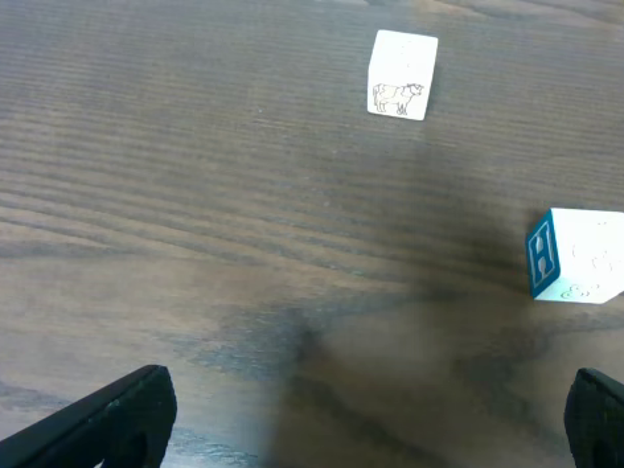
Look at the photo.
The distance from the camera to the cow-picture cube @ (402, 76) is twenty centimetres.
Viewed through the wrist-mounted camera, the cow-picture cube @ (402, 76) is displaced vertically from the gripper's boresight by five centimetres up.
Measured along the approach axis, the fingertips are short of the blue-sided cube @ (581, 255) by seven centimetres.
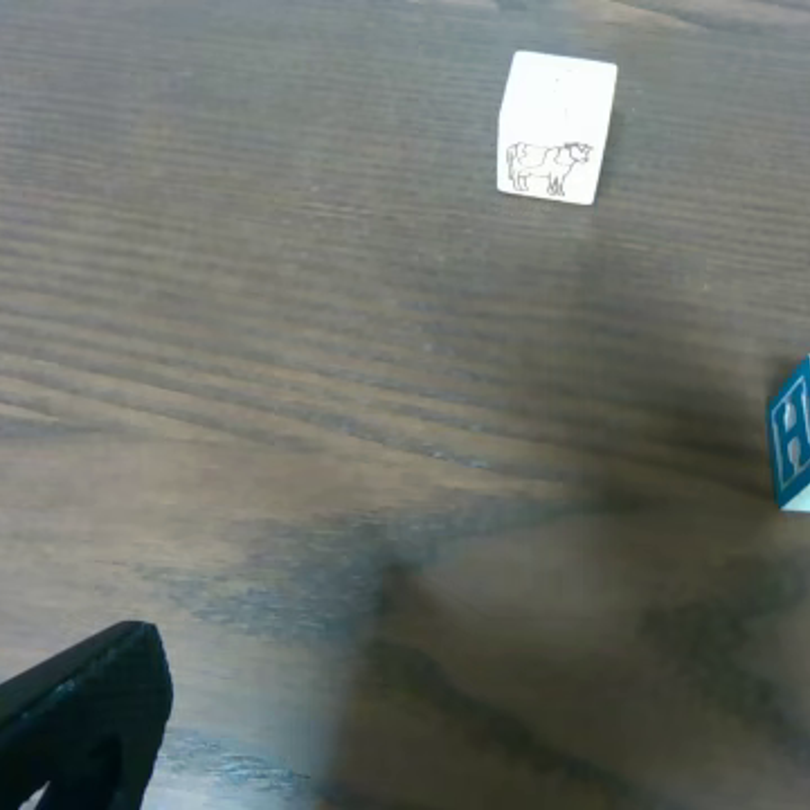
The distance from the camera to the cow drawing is twenty-one centimetres.
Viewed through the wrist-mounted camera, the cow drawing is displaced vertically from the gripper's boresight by four centimetres up.
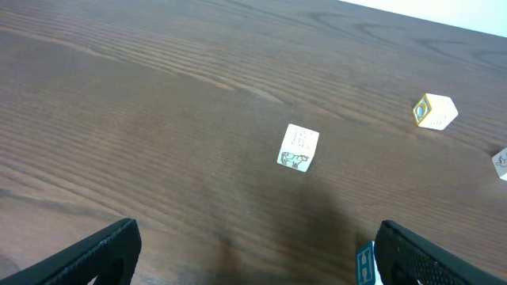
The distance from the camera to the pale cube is twenty-three centimetres.
